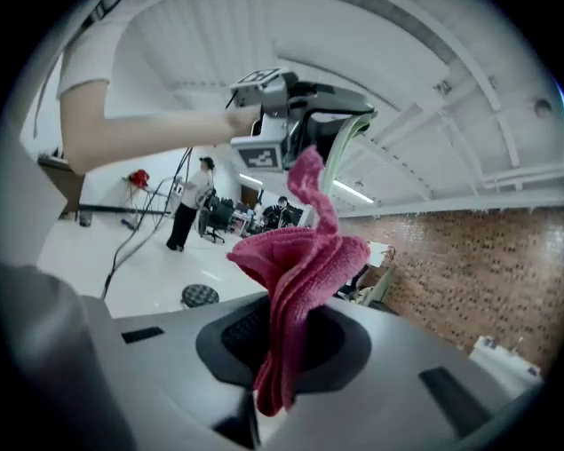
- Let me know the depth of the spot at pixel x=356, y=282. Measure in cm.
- Approx. 240 centimeters.
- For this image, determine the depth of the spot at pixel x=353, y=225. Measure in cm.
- Approx. 455 centimeters.
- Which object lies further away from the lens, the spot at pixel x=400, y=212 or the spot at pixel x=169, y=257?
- The spot at pixel x=400, y=212.
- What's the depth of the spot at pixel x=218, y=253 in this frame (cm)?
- Approx. 272 centimeters.
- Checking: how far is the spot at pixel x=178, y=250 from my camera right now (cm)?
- Approx. 192 centimeters.
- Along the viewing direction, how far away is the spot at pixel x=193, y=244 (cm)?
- Approx. 252 centimeters.
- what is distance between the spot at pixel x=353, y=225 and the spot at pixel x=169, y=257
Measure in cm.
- Approx. 521 centimeters.
